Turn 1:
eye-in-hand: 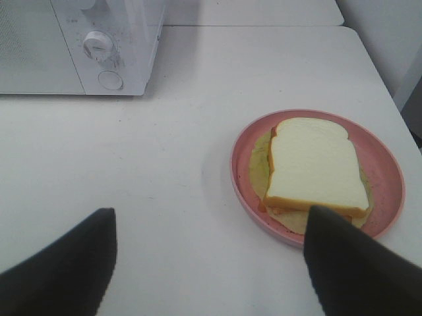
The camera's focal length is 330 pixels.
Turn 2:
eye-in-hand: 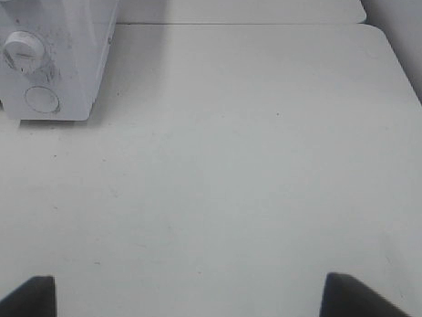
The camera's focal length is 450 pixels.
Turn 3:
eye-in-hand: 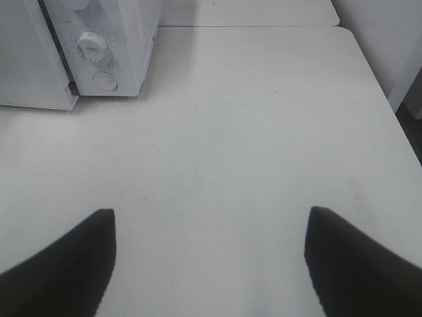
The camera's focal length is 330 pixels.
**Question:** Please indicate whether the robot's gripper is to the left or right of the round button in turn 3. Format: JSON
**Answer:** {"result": "right"}

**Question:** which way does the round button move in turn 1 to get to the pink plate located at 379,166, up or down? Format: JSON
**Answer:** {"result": "down"}

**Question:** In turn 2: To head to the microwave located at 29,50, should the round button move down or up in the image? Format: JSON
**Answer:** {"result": "up"}

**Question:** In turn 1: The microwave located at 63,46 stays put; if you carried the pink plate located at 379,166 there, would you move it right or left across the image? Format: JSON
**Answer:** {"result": "left"}

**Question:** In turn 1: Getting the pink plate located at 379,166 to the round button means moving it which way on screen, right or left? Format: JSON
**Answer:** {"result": "left"}

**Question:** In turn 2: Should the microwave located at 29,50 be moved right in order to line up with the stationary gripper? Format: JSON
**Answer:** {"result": true}

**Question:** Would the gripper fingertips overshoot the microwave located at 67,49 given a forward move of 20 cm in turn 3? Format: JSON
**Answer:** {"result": false}

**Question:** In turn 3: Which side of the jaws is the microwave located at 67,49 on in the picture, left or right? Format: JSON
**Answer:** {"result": "left"}

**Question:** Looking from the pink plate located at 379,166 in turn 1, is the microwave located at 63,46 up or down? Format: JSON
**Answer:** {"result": "up"}

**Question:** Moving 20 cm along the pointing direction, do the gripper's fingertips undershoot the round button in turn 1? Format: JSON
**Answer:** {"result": true}

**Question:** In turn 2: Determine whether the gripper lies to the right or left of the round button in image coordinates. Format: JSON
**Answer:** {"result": "right"}

